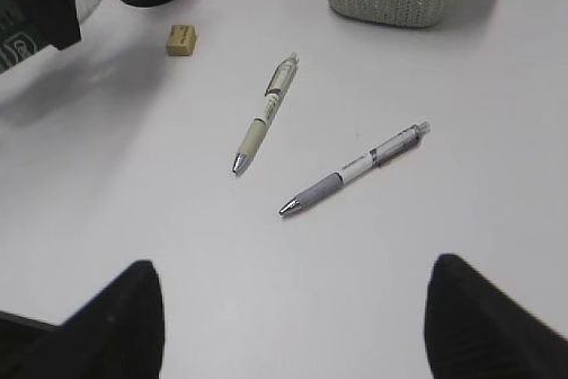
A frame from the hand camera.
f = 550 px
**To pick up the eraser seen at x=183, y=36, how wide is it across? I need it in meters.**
My estimate is 0.025 m.

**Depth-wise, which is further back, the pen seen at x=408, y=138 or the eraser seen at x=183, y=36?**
The eraser is more distant.

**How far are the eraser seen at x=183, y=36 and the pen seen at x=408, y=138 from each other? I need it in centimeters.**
My estimate is 23.3 cm.

